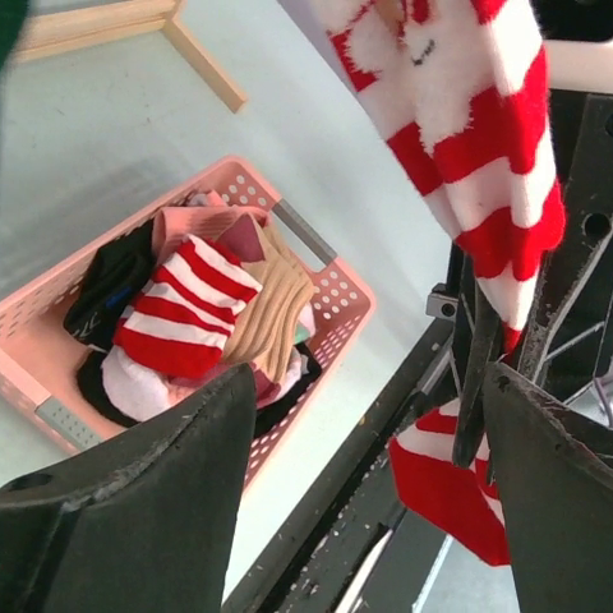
If the image were mistakenly rotated 180 degrees, which side of centre would the sock at (178, 326) land on, right or left?
=> right
To centre the pink basket at (61, 411) in the frame, would a right or left pan of the camera help?
=> left
Which side should I shove the sock at (178, 326) from, left or right, so it slides out of the frame across the closer side edge?
=> right
Would shoving the pink basket at (61, 411) leftward bring it closer to the middle of the picture?
=> no
